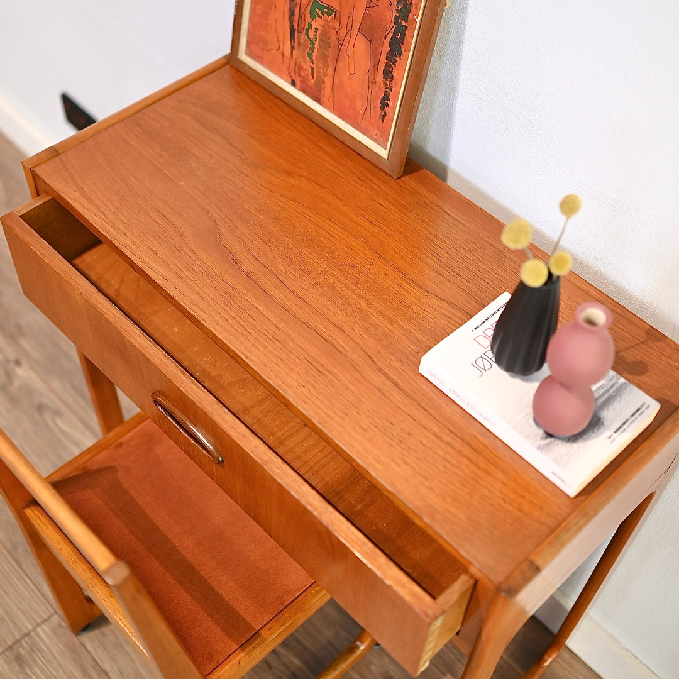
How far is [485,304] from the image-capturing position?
0.98 m

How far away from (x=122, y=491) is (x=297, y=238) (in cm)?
45

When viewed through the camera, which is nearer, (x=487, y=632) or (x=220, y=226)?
(x=487, y=632)

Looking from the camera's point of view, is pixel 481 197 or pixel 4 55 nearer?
pixel 481 197

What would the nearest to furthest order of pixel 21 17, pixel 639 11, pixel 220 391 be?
pixel 639 11 → pixel 220 391 → pixel 21 17

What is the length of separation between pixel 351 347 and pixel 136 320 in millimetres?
311

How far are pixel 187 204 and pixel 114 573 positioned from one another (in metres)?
0.51

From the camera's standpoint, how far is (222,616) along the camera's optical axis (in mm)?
1073

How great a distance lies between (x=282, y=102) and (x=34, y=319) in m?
0.96

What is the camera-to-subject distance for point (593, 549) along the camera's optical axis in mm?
985

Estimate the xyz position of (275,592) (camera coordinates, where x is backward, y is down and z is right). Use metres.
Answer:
(-1.10, 0.33, -0.08)

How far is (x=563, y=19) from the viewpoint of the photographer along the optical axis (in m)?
0.88

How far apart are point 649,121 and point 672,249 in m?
0.15

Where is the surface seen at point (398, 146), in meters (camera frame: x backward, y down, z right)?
(-1.06, -0.25, 0.07)

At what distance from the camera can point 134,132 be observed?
1.15 m

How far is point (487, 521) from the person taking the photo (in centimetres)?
82

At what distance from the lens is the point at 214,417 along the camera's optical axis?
890 millimetres

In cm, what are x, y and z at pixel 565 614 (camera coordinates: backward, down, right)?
(-145, 48, 39)

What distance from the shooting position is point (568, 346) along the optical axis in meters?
0.76

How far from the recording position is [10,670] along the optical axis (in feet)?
4.65

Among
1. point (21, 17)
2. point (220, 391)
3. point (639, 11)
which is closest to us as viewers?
point (639, 11)

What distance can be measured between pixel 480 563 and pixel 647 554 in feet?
1.94

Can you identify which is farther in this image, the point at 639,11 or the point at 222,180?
the point at 222,180
